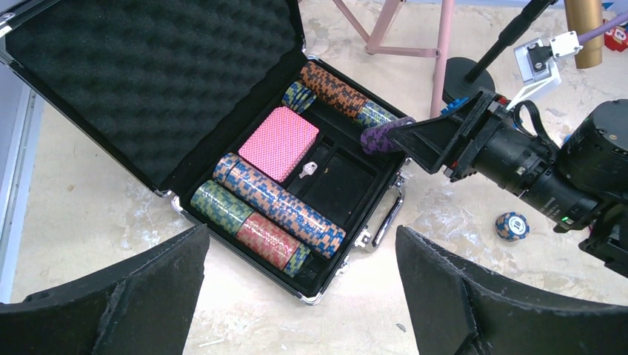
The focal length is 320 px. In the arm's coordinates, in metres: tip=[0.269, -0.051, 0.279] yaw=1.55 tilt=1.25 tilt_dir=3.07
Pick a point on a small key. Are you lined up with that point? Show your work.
Small key: at (310, 166)
Going straight down, the gripper lands at: (279, 282)
Error right in the picture ≈ 0.037 m
Error up in the picture ≈ 0.156 m
Picture right, in the arm's axes = (cos(yaw), sin(yaw)) = (cos(1.55), sin(1.55)) = (0.021, 1.000)
Picture up, in the arm's axes = (-sin(yaw), cos(yaw)) = (-1.000, 0.021)
Move = error right × picture right + error up × picture up = 0.037 × (0.021, 1.000) + 0.156 × (-1.000, 0.021) = (-0.155, 0.040) m
New position = tip + move = (0.269, -0.051) + (-0.155, 0.040) = (0.114, -0.011) m
Length of the move = √((-0.155)² + 0.040²) = 0.160 m
Lined up (within 0.02 m)? 0.160 ≥ 0.02, so no
